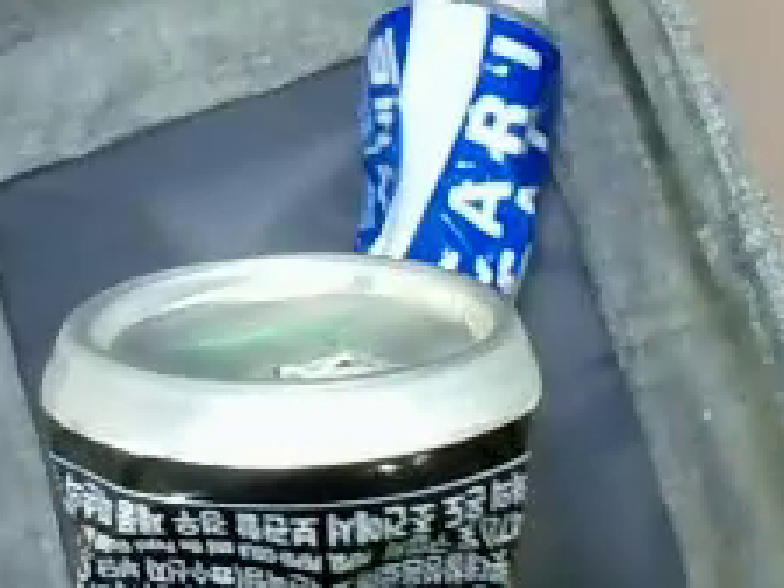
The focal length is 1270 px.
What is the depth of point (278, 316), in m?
0.125
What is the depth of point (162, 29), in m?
0.360
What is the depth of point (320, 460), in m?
0.104
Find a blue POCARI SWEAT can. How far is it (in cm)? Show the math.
Position in the image: (463, 71)
Endpoints: (361, 134), (550, 139)
Span in pixels = √((550 − 361)² + (139 − 134)²) = 189 px
Physical span ≈ 4.8 cm
Distance from the camera = focal length × physical span ÷ span in pixels = 1270 × 4.8 ÷ 189 = 32.3 cm
